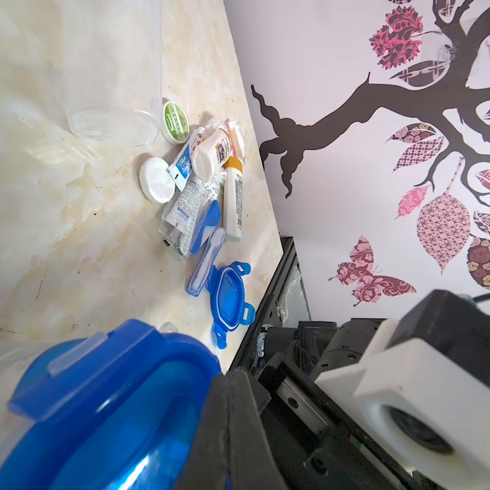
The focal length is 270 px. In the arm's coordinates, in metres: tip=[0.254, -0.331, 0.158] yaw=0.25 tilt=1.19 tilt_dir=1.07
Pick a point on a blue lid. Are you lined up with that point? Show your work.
Blue lid: at (233, 312)
Where the gripper would land if lowered vertically: (15, 359)
Error right in the image ≈ 0.285 m
Error up in the image ≈ 0.030 m
Image right, in the arm's axes = (cos(yaw), sin(yaw)) = (cos(0.25), sin(0.25)) = (0.969, 0.247)
Image up, in the arm's axes = (-sin(yaw), cos(yaw)) = (-0.247, 0.969)
Move = error right · image right + error up · image up = 0.285 · (0.969, 0.247) + 0.030 · (-0.247, 0.969) = (0.269, 0.099) m
New position = tip + move = (0.254, -0.331) + (0.269, 0.099) = (0.523, -0.232) m
Length of the move = √(0.269² + 0.099²) = 0.287 m
Lined up (within 0.02 m)? 0.287 ≥ 0.02, so no
